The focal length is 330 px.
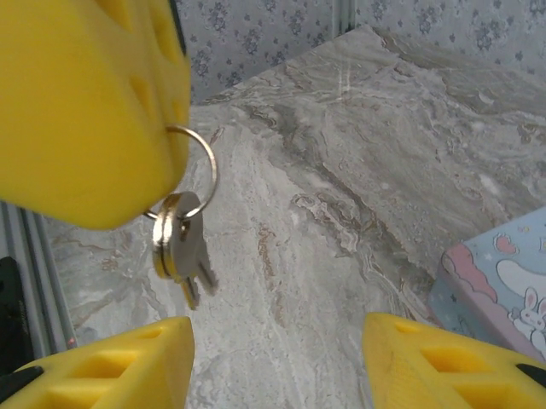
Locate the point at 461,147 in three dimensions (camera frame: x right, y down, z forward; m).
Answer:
(0.238, -0.072, 0.423)

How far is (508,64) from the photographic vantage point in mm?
533

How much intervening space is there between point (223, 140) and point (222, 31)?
252 millimetres

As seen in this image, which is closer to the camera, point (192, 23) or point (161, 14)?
point (161, 14)

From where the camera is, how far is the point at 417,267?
0.32m

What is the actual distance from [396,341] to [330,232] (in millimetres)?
294

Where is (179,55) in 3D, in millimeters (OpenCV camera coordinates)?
(-21, -33, 73)

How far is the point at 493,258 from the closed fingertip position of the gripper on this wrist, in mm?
212

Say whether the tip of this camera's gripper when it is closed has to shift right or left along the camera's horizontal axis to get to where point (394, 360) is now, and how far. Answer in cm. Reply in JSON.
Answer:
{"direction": "right", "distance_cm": 2.5}

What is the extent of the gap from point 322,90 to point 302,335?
16.07 inches

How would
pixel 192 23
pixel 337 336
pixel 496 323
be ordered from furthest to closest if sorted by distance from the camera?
pixel 192 23 → pixel 337 336 → pixel 496 323

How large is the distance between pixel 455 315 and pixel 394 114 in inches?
12.70

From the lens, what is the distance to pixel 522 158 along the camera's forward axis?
39.7cm

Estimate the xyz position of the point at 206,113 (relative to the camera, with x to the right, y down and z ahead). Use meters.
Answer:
(-0.116, -0.152, 0.561)

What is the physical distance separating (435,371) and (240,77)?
70.4 centimetres

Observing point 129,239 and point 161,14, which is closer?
point 161,14

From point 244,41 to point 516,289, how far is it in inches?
24.28

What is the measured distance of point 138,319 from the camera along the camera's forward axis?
32.7cm

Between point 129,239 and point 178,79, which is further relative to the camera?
point 129,239

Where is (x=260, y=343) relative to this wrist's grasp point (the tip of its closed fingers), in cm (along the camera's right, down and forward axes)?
(-1.4, 8.8, 20.1)

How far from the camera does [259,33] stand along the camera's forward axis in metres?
0.66

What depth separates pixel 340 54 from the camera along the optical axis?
0.64m

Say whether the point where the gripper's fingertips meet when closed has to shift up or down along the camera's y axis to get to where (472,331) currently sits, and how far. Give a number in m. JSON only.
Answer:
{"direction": "down", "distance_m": 0.056}

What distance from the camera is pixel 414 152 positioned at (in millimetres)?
429

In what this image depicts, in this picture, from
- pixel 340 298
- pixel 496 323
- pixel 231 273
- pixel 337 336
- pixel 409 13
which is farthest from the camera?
pixel 409 13

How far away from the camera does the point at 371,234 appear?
35.4 cm

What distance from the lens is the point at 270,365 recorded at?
0.28 meters
